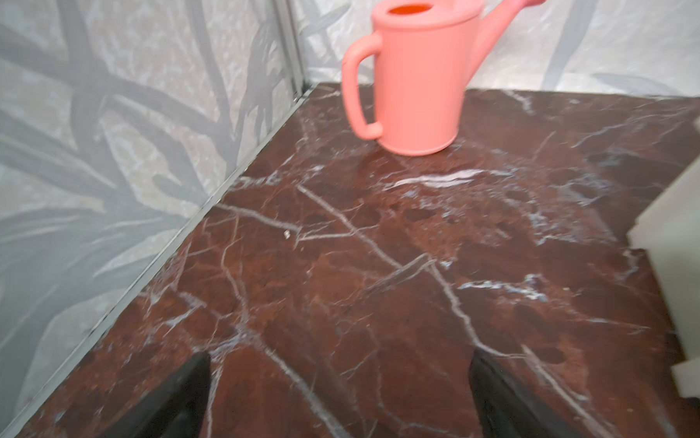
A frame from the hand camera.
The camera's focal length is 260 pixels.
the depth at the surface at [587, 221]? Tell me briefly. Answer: 21.8 centimeters from the camera.
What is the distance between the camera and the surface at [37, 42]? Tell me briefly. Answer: 18.9 centimeters, roughly.
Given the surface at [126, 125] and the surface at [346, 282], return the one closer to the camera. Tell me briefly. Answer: The surface at [346, 282], I think.
